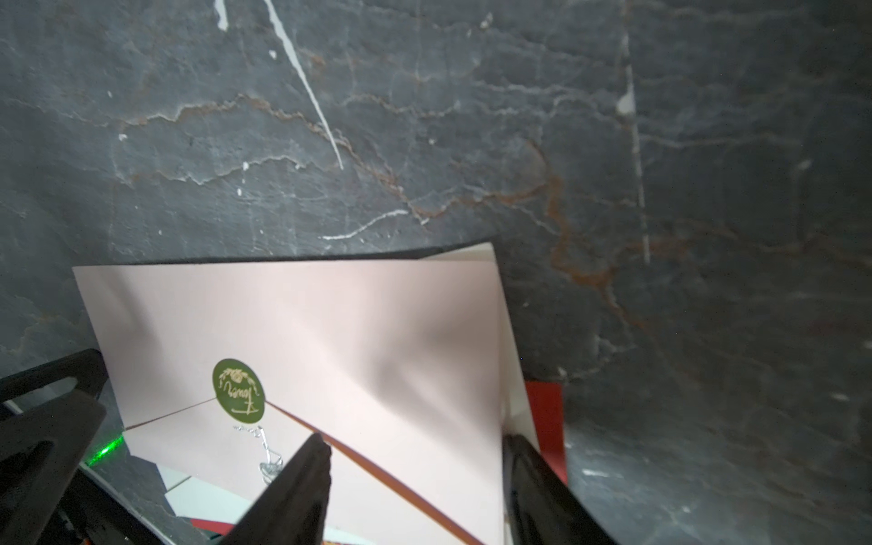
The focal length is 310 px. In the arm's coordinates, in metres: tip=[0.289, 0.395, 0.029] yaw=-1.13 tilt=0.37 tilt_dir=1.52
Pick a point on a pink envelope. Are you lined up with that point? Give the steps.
Pink envelope: pixel (354, 329)
Where the gripper would land: (432, 422)
Error right in the picture ≈ -0.029 m
Error up in the picture ≈ 0.027 m
Picture right, in the arm's axes = (cos(yaw), sin(yaw)) = (cos(-1.13), sin(-1.13)) = (0.427, -0.904)
Picture up, in the arm's axes = (-sin(yaw), cos(yaw)) = (0.904, 0.427)
Move = error right · picture right + error up · picture up = -0.029 · (0.427, -0.904) + 0.027 · (0.904, 0.427) = (0.012, 0.038) m
Goal = tip + move = (0.289, 0.395) + (0.012, 0.038) = (0.301, 0.433) m
Distance to move = √(0.012² + 0.038²) = 0.040 m
Lined up (within 0.02 m)? 0.040 ≥ 0.02, so no
